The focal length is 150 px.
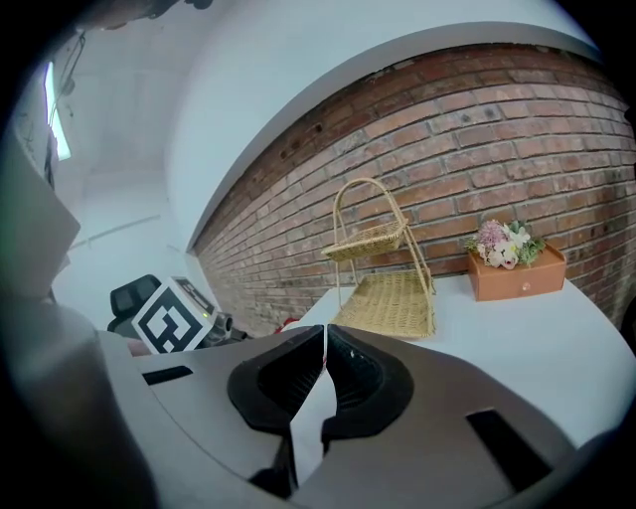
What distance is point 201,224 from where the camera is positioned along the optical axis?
1.106 meters

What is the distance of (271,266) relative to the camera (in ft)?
2.818

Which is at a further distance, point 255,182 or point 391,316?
point 255,182

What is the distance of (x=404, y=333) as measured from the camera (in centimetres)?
23.0

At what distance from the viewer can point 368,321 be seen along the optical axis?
34.2 cm

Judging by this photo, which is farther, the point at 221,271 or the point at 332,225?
the point at 221,271

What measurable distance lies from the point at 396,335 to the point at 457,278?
31.7 centimetres

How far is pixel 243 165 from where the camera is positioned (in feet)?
2.016

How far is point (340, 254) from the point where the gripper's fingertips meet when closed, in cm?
19.6

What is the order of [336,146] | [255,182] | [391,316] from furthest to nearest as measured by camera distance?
[255,182]
[336,146]
[391,316]

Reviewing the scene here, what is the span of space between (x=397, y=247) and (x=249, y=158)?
0.710 meters

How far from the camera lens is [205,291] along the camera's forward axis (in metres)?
1.966

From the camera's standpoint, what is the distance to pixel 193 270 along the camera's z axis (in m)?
1.864

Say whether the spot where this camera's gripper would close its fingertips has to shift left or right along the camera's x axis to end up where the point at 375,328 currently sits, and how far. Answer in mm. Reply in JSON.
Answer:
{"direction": "right", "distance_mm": 119}

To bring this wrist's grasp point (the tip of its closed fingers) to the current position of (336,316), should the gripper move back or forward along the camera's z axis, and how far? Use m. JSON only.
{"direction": "forward", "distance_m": 0.248}

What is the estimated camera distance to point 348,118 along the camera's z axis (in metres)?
0.401

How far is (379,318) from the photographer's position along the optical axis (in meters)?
0.337

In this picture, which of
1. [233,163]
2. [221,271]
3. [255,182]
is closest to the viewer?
[233,163]

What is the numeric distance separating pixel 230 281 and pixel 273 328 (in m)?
0.657

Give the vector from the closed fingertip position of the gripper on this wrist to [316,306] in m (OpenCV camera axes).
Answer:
(-0.025, 0.149, 0.436)

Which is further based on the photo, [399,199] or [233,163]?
[233,163]

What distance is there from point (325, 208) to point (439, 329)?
0.512m

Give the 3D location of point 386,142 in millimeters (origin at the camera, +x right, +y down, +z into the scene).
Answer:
(185, -335, 377)

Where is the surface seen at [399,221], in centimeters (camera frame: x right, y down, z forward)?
(14.3, -6.1, 26.8)

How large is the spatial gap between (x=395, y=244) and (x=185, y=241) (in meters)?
2.241

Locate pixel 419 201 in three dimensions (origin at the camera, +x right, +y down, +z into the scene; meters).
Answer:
(0.278, -0.152, 0.387)

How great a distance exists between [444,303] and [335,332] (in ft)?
1.215
